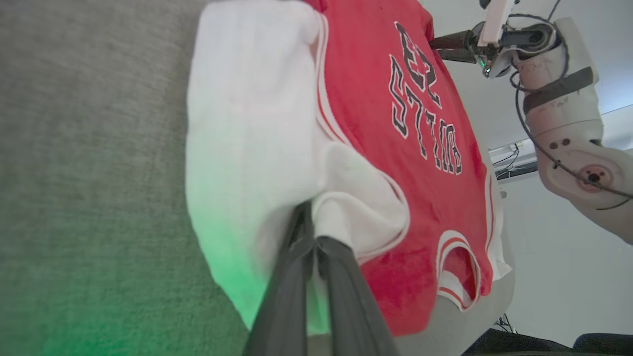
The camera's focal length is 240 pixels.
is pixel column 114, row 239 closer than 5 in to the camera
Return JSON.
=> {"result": true}
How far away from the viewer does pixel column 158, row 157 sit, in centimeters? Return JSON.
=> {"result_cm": 8.5}
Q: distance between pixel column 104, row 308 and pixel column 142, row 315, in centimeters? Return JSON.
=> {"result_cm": 1.1}
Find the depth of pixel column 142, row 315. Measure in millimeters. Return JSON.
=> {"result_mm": 77}
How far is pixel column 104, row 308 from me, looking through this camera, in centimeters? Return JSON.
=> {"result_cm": 7.1}
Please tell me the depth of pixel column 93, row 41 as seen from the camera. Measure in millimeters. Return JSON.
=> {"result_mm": 78}
